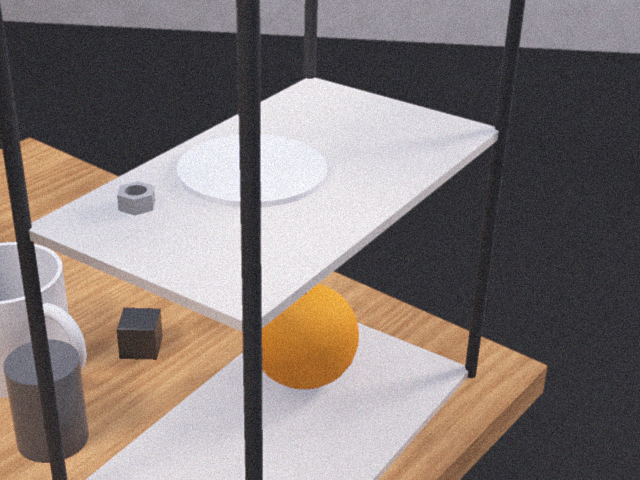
depth of the coaster at (280, 171)
Use m.
Answer: 0.593
When you look at this picture and think about how far things are from the camera, which would you say is nearer, the surface at (638, 159) or the cube at (139, 333)?
Answer: cube at (139, 333)
What distance is the cylinder at (30, 403) from the camera at? Use m.
Answer: 0.649
Checking: how far is the surface at (121, 193) from my camera right now? Use m.
Answer: 0.552
Distance of the nut at (136, 198) from camera < 0.71 meters? True or false?
Answer: true
Seen from the camera, which is farther off, the surface at (372, 250) or the surface at (286, 330)?
Answer: surface at (372, 250)
